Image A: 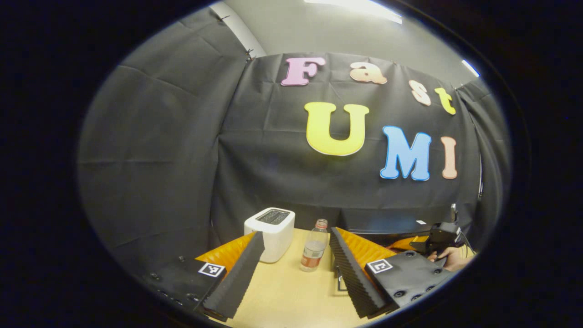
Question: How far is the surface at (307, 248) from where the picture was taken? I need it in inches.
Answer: 14.6

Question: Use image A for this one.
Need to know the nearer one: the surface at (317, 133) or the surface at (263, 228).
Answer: surface at (263, 228)

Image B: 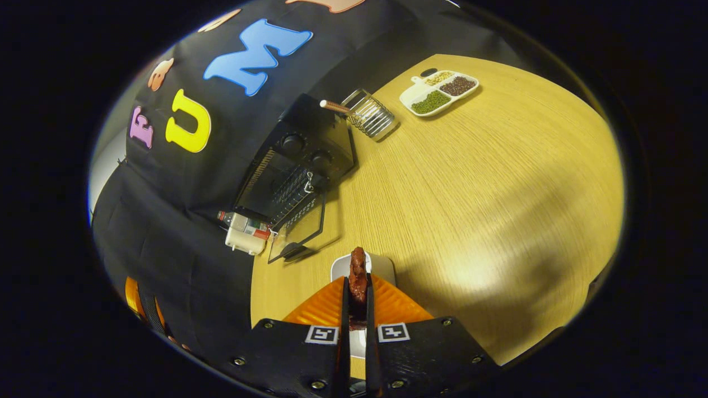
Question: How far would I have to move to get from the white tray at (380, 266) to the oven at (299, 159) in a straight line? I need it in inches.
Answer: 10.5

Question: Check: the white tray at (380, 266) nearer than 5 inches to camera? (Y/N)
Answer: N

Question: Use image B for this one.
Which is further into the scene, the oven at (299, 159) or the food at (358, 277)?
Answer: oven

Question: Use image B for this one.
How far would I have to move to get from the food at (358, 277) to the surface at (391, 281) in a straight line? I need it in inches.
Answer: 3.7

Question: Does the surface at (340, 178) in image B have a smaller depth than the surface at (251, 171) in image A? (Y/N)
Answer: Y

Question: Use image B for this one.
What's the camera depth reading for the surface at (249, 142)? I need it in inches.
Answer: 24.6

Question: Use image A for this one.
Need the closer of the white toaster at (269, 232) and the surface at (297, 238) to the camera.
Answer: white toaster at (269, 232)

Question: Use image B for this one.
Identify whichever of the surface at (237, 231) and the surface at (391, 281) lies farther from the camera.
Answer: surface at (237, 231)

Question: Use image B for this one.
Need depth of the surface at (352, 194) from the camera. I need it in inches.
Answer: 13.9

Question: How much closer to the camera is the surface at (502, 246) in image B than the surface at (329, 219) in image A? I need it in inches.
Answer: 22.1

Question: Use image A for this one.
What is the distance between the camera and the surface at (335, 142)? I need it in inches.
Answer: 27.4

